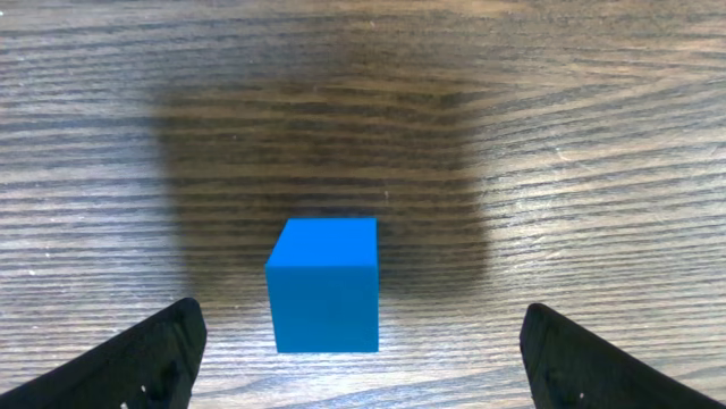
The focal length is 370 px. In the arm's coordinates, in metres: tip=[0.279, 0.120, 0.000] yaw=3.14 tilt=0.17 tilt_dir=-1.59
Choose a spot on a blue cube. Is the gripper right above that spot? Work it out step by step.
Blue cube: at (326, 283)
Spot straight below the gripper: (362, 322)
Offset right in the picture: about -0.009 m
Offset up in the picture: about 0.017 m
Picture right, in the arm's axes = (cos(yaw), sin(yaw)) = (cos(3.14), sin(3.14)) = (-1.000, 0.002)
Picture up, in the arm's axes = (-sin(yaw), cos(yaw)) = (-0.002, -1.000)
Move = offset right * picture right + offset up * picture up = -0.009 * (-1.000, 0.002) + 0.017 * (-0.002, -1.000) = (0.009, -0.017) m
Target = tip + move = (0.279, 0.120) + (0.009, -0.017) = (0.288, 0.103) m
Length of the move = sqrt(0.009^2 + (-0.017)^2) = 0.019 m
Lined up (within 0.02 m)? 0.019 < 0.02, so yes
